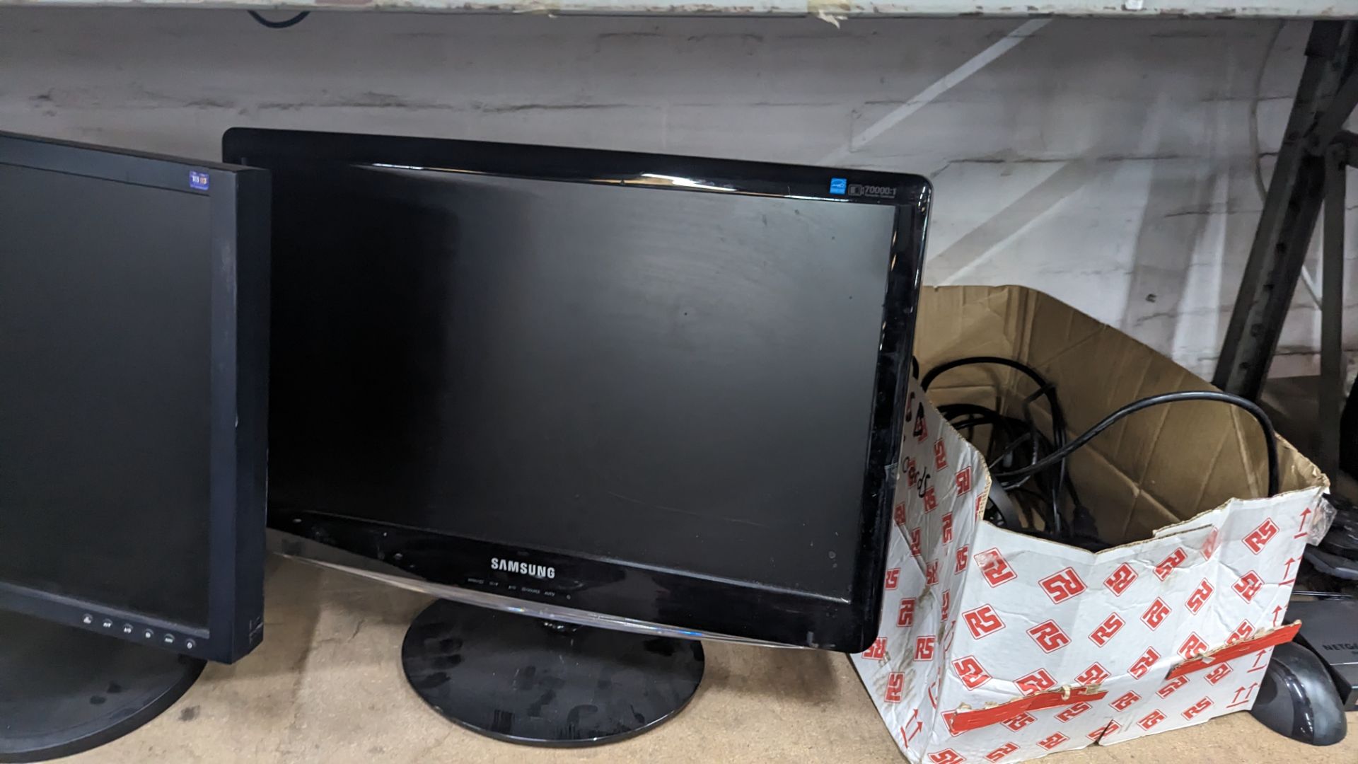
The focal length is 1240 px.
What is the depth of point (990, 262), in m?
1.187
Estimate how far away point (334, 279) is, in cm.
84.5
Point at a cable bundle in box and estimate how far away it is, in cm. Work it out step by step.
Position in the image: (1045, 454)
Endpoints: (963, 435), (1275, 454)
Apparent span = sqrt((1275 - 963)**2 + (454 - 435)**2) = 313 px
Physical span ~ 25.5 cm
Distance = focal length * physical span / apparent span = 1240 * 25.5 / 313 = 101.0 cm
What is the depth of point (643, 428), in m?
0.825
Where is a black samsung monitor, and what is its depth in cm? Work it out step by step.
Position in the image: (594, 374)
Endpoints: (273, 303), (898, 445)
Apparent span = sqrt((898 - 273)**2 + (445 - 303)**2) = 641 px
Physical span ~ 42.6 cm
Distance = focal length * physical span / apparent span = 1240 * 42.6 / 641 = 82.4 cm
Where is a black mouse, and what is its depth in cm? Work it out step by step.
Position in the image: (1300, 697)
Endpoints: (1274, 647), (1328, 744)
Apparent span = sqrt((1328 - 1274)**2 + (744 - 647)**2) = 111 px
Physical span ~ 8.0 cm
Distance = focal length * physical span / apparent span = 1240 * 8.0 / 111 = 89.4 cm
